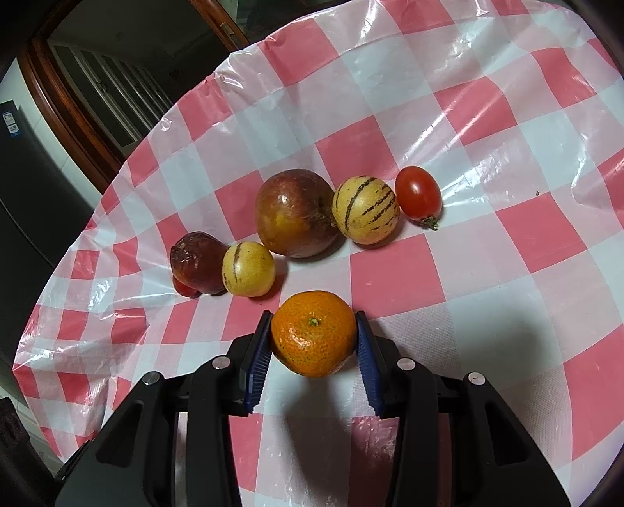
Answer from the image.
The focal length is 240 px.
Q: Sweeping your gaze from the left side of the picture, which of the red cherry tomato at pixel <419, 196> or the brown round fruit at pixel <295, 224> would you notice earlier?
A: the brown round fruit
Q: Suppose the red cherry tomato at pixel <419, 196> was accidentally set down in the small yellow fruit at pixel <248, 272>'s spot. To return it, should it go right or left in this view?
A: right
